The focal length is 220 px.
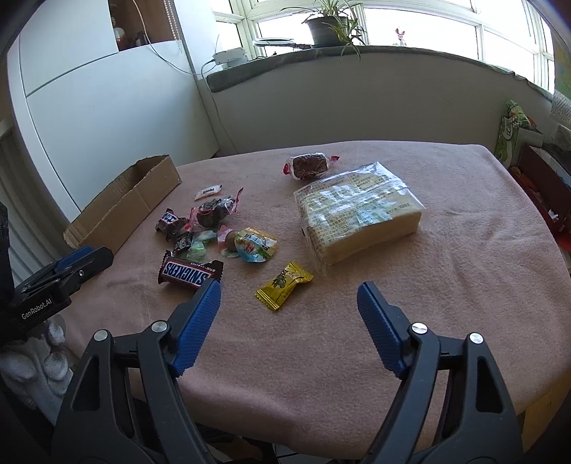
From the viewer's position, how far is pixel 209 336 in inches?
6.45

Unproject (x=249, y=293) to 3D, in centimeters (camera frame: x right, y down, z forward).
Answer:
(-3.4, 6.1, 19.0)

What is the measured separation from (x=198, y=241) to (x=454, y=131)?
854 mm

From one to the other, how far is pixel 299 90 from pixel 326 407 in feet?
2.529

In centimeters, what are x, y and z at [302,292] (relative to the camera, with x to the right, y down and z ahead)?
(1.4, 5.6, 17.9)

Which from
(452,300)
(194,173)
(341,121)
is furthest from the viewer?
(341,121)

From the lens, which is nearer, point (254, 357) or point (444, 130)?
point (254, 357)

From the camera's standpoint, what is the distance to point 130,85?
1.323ft

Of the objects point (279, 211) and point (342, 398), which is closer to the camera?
point (342, 398)

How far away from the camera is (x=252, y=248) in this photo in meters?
0.210

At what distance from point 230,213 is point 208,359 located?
17.3cm

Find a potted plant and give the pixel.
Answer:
(329, 26)

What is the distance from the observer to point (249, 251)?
208mm

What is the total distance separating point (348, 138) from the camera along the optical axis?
699 mm

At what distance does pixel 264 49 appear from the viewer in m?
0.972

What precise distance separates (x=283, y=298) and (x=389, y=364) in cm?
12.0

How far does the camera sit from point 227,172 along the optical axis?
377 millimetres

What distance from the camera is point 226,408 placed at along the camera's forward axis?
11.3cm

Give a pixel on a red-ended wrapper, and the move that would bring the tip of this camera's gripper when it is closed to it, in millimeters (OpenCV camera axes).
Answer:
(308, 165), offset (28, -116, 156)
